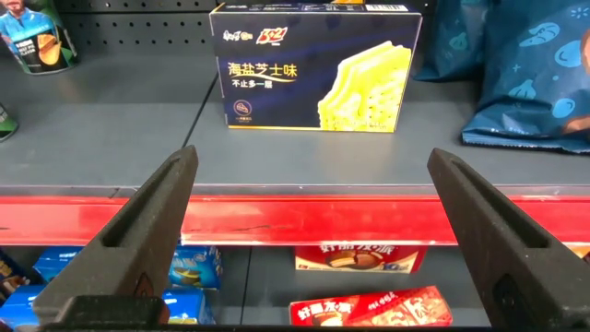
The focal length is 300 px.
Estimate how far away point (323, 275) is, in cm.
63.4
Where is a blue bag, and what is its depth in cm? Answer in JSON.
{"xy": [533, 115], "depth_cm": 26.7}
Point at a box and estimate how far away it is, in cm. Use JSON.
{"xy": [314, 58], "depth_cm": 27.6}
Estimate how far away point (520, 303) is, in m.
0.073
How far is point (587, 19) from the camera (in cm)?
24.7
